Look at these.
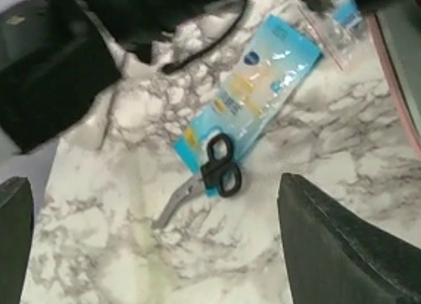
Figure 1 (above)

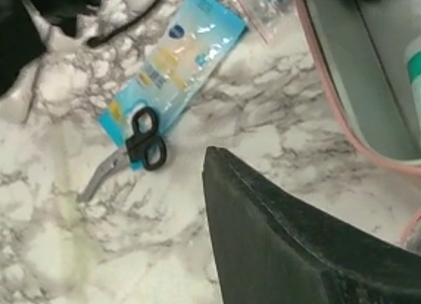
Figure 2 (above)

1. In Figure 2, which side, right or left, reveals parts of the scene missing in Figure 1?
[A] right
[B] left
A
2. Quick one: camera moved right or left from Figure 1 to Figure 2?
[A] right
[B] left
A
